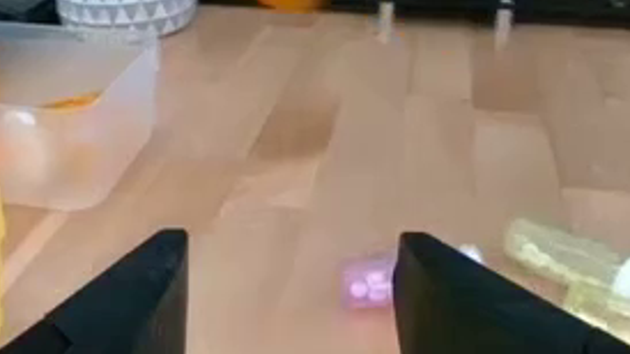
What is the distance between the camera and point (x=175, y=345)? about 3.7 inches
i need the depth for point (x=212, y=203) about 16.6 inches
Estimate the distance from the camera to point (x=481, y=136). about 20.1 inches
